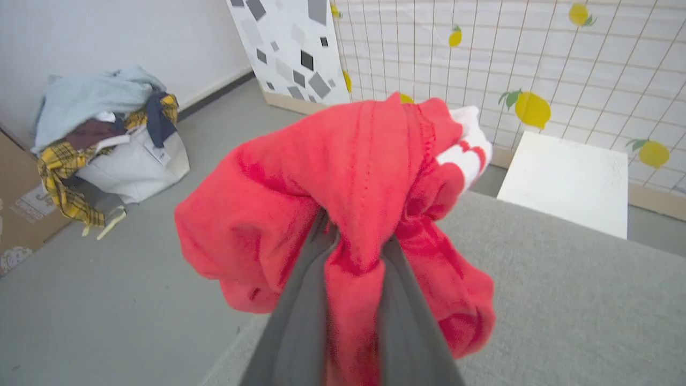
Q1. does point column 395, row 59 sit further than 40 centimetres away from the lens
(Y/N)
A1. Y

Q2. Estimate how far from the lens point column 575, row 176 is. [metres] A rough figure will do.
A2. Looks like 0.56 metres.

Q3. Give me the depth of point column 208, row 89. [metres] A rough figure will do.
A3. About 1.50 metres.

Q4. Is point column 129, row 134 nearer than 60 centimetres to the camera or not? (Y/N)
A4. N

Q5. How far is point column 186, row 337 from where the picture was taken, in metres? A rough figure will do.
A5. About 0.63 metres.

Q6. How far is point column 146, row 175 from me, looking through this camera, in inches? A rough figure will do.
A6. Its depth is about 38 inches.

